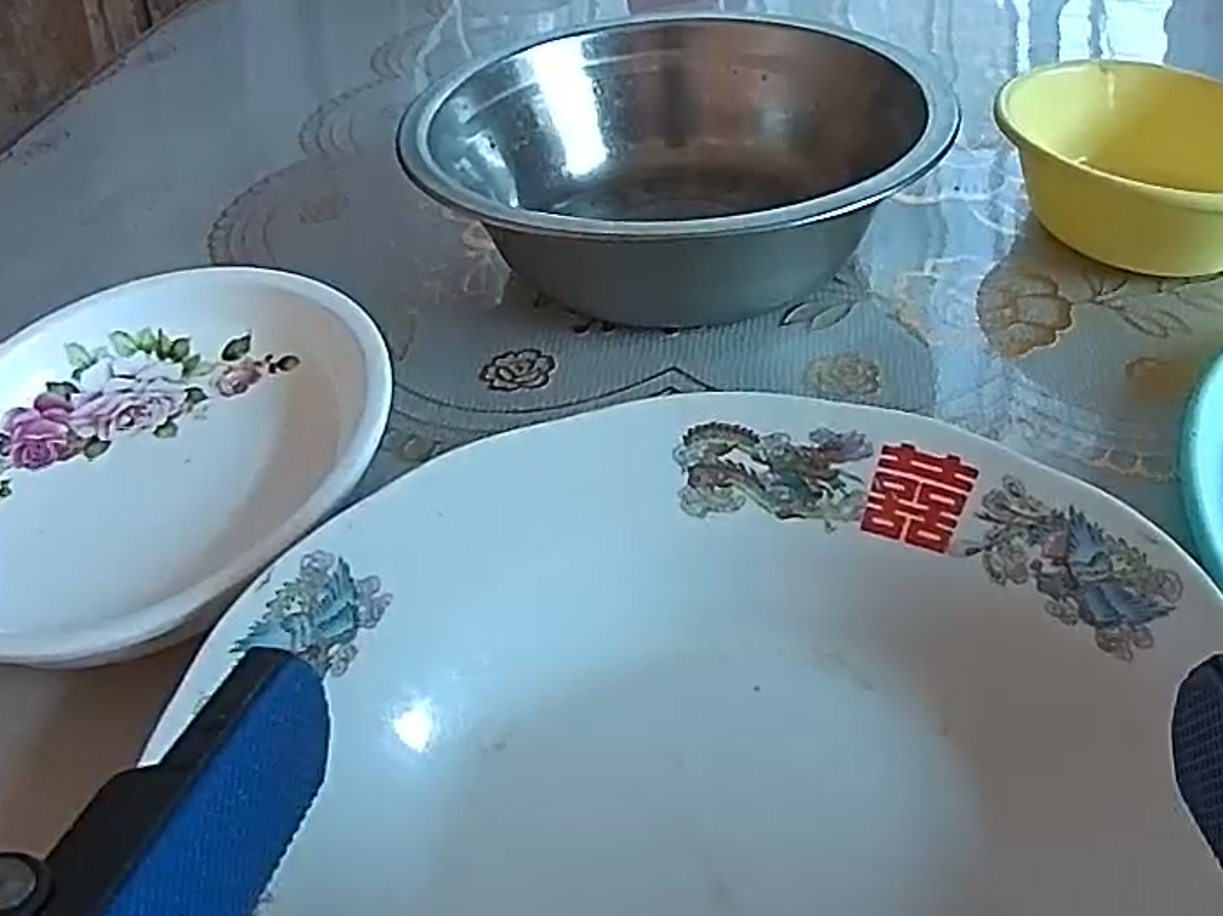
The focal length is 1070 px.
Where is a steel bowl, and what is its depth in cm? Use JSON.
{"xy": [680, 161], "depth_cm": 40.0}
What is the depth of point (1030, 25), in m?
0.548
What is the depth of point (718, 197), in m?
0.387
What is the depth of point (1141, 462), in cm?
26.9
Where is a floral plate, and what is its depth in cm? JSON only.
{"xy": [131, 465], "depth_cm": 26.5}
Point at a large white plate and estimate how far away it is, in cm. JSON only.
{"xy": [723, 875], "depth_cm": 17.3}
